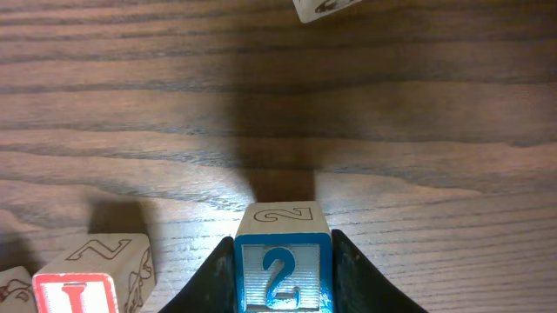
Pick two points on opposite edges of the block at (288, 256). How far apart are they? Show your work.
True size ≈ 2.8 cm
Edge pixels: (235, 258), (332, 256)
Size in the image = √((332 - 235)² + (258 - 256)²) = 97 px
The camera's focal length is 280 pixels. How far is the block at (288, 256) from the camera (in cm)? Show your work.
Depth = focal length · true size / size in the image = 280 · 2.8 / 97 = 8.1 cm
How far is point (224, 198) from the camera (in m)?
0.126
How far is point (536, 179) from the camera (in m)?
0.122
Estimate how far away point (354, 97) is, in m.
0.116
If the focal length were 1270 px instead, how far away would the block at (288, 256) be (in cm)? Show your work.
Depth = focal length · true size / size in the image = 1270 · 2.8 / 97 = 36.7 cm
